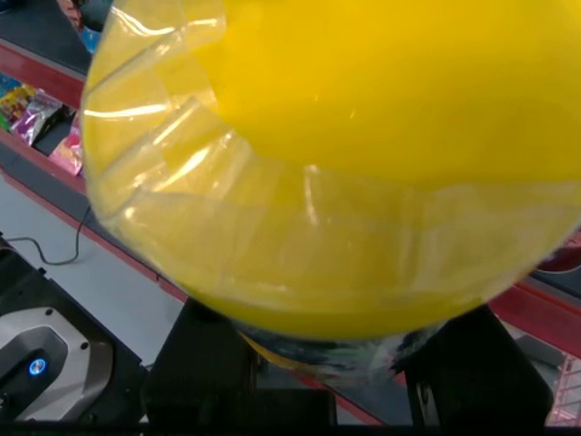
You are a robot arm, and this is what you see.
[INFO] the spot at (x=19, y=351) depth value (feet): 1.3
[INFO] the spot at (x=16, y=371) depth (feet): 1.3
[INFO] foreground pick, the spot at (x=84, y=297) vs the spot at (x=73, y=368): spot at (x=73, y=368)
